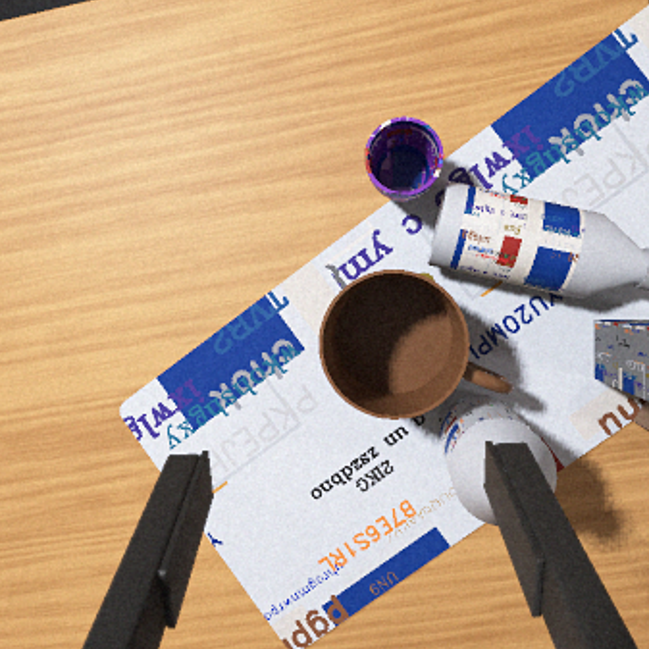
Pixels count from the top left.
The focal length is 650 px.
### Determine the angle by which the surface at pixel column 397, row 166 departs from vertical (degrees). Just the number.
89

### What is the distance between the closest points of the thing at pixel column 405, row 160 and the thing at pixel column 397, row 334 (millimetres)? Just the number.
52

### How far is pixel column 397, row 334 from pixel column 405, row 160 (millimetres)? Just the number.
136

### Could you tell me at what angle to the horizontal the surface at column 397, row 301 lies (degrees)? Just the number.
0

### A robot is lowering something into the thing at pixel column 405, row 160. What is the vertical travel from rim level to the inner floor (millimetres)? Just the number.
67

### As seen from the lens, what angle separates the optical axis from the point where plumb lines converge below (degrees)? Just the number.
7

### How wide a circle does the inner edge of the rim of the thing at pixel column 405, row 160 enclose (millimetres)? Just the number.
49

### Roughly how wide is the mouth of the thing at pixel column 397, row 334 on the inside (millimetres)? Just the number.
92

